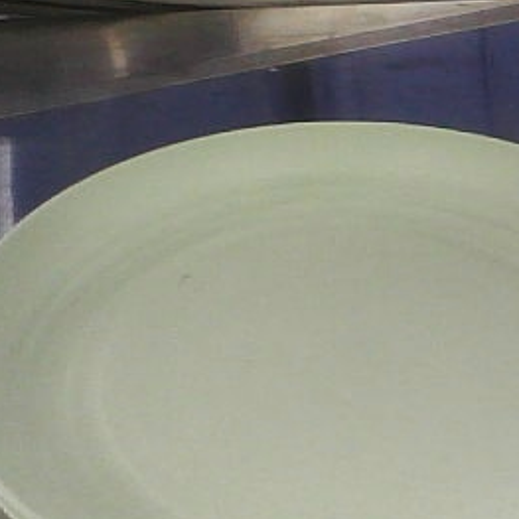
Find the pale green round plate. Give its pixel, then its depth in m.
(296, 364), 0.286 m
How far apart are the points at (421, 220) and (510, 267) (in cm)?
4.1
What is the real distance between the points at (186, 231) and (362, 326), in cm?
8.6
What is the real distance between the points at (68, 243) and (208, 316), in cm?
5.8
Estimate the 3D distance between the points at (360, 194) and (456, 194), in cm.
3.7
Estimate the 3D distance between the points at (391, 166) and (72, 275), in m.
0.128
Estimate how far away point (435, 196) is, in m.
0.368
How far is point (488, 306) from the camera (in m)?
0.312
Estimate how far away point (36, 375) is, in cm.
28.3
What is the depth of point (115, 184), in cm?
34.9
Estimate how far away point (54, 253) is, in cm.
32.3
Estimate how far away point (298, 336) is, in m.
0.299
